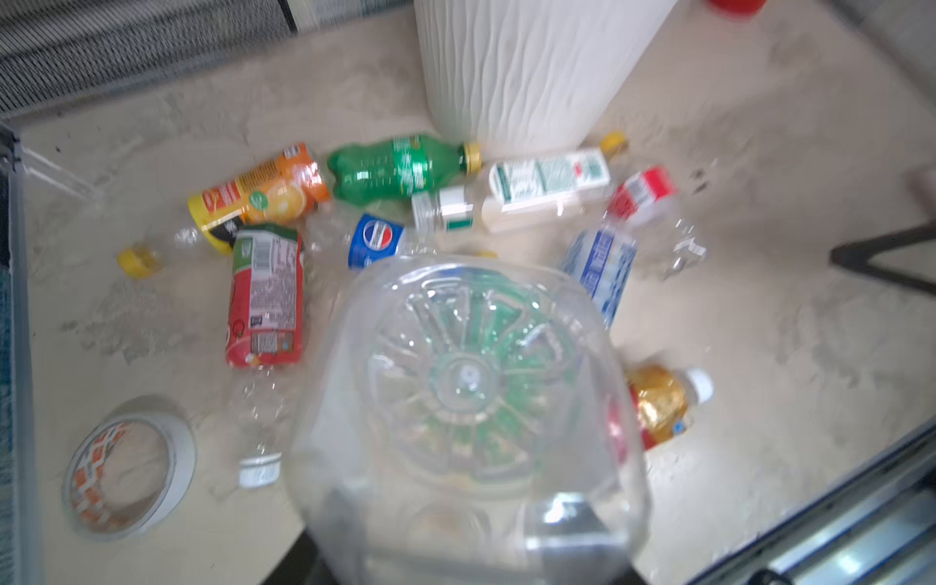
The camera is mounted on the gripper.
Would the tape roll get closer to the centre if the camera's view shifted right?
No.

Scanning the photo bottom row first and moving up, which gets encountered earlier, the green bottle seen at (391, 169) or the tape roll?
The tape roll.

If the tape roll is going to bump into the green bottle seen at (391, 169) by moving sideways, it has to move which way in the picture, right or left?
Right.

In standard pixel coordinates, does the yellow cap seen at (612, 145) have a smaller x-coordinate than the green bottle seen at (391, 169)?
No.

